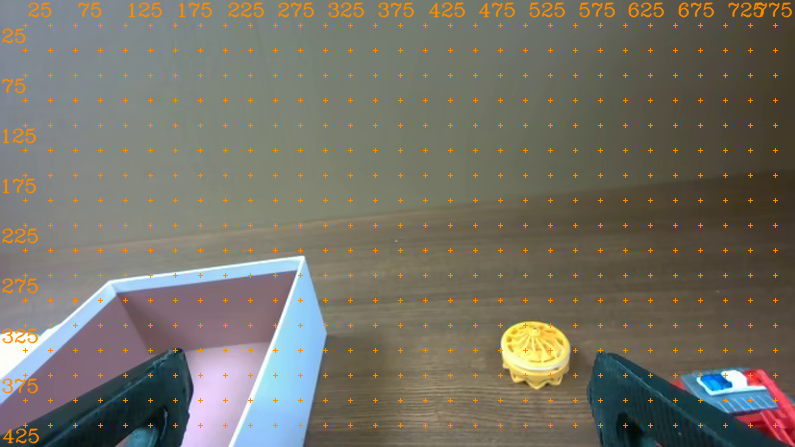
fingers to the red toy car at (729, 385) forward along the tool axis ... 8 cm.
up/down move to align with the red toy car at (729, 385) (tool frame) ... 9 cm down.
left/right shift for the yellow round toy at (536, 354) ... 11 cm right.
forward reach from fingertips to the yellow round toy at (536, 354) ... 16 cm.
